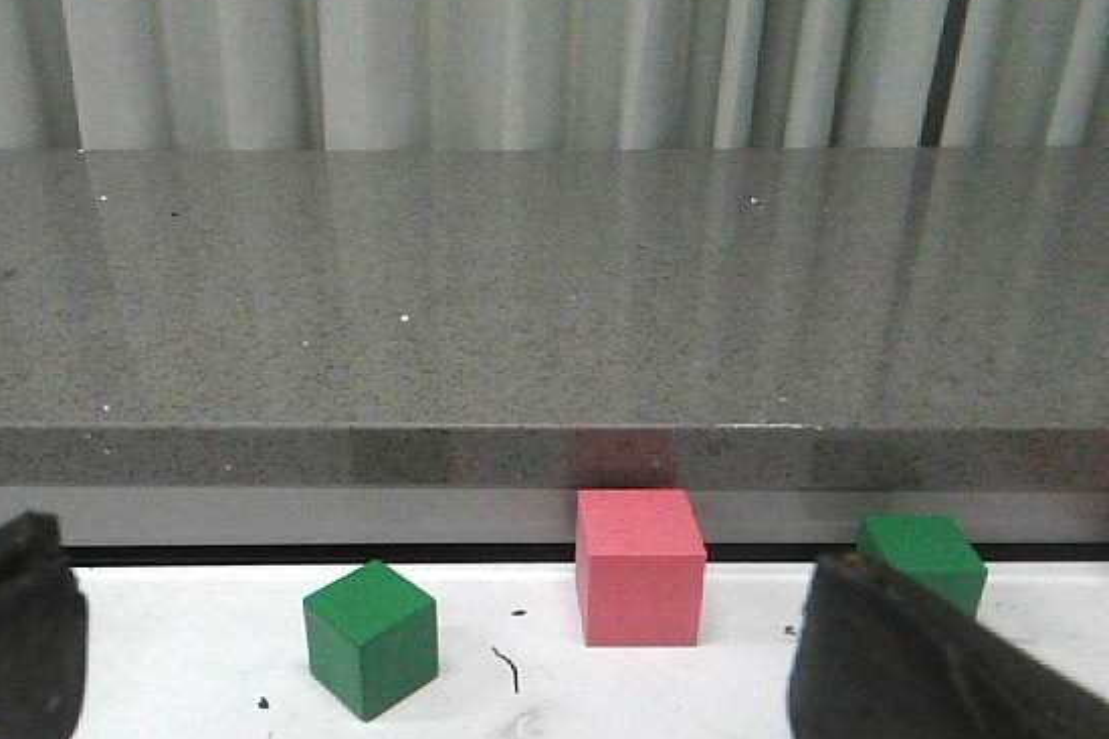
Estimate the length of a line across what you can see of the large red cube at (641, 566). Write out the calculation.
Actual size ≈ 8.2 cm
Endpoints: (641, 489), (641, 645)
Apparent size = 645 - 489 = 156 px
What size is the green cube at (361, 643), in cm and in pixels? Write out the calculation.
Actual size ≈ 7.3 cm
Endpoints: (314, 673), (432, 598)
Apparent size = sqrt((432 - 314)^2 + (673 - 598)^2) = 140 px
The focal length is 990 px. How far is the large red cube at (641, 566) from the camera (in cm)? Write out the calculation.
Distance from the camera = focal length * actual size / apparent size = 990 * 8.2 / 156 = 52.0 cm
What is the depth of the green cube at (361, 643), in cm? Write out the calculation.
Distance from the camera = focal length * actual size / apparent size = 990 * 7.3 / 140 = 51.6 cm
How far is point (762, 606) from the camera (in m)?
0.555
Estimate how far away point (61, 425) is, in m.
0.556
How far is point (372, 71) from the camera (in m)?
1.056
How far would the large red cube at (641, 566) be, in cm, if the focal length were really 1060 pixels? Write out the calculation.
Distance from the camera = focal length * actual size / apparent size = 1060 * 8.2 / 156 = 55.7 cm
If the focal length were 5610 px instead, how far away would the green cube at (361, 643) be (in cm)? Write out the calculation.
Distance from the camera = focal length * actual size / apparent size = 5610 * 7.3 / 140 = 292.5 cm
